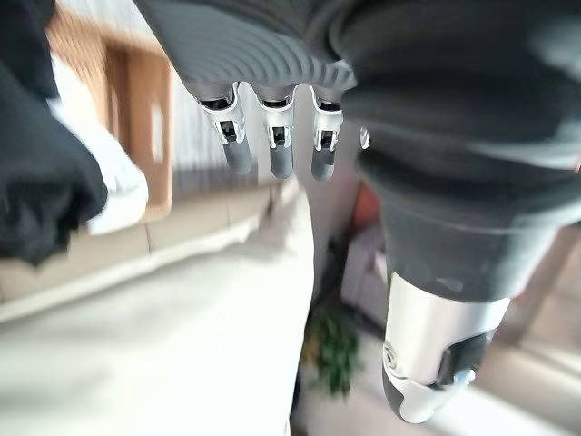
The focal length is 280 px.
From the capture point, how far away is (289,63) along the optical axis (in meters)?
0.08

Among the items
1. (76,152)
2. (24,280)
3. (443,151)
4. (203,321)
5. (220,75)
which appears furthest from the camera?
(203,321)

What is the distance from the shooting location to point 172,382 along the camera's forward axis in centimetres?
43.7

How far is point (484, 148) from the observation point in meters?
0.05

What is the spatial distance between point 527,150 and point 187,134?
0.92 m

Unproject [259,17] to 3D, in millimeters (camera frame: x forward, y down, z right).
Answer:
(63, -47, -10)

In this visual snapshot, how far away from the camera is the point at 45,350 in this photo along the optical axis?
13.52 inches

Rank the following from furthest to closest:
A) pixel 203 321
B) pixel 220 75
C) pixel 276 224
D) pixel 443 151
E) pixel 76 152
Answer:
pixel 276 224 > pixel 203 321 > pixel 76 152 > pixel 220 75 > pixel 443 151

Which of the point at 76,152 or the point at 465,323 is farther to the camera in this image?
the point at 76,152

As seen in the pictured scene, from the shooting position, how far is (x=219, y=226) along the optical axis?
720mm

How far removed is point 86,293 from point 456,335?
51.0 cm

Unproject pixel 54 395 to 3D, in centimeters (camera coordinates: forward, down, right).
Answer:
(32.2, 19.1, -28.9)

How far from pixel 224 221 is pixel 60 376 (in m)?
0.46

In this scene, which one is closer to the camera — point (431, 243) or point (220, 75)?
point (431, 243)

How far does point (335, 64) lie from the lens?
0.244ft

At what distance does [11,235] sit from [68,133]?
0.12m

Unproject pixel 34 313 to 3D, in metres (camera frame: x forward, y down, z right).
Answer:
(0.369, 0.109, -0.355)

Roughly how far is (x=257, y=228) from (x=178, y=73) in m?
0.72

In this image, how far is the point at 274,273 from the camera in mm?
706

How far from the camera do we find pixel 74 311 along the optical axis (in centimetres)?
39.5

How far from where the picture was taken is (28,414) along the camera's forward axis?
300 millimetres

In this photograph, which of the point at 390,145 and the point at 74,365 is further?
the point at 74,365

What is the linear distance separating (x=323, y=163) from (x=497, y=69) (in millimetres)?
126
